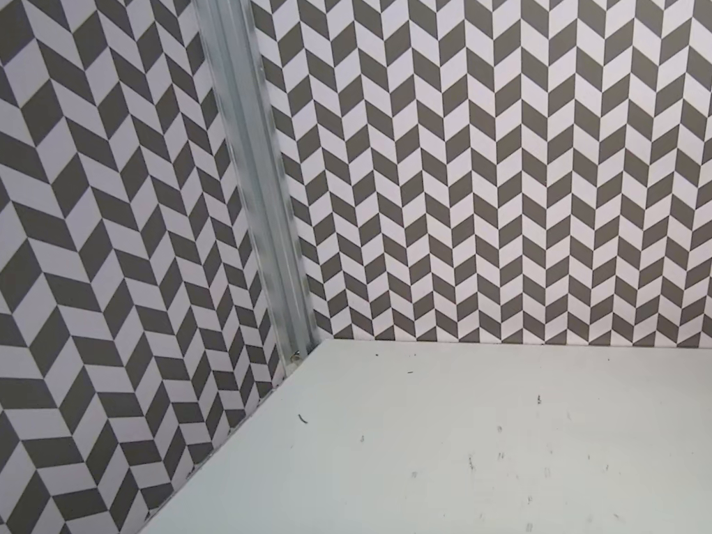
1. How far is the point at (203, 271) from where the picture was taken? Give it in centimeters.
Approximately 48.8 centimeters.
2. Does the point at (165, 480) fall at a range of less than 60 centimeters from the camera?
Yes
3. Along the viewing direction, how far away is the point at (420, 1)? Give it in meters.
0.466 meters or so.
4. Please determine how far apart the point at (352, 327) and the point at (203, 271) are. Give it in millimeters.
179 millimeters or so.
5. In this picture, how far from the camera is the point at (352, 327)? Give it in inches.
About 23.3 inches.
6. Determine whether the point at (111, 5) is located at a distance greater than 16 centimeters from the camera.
Yes
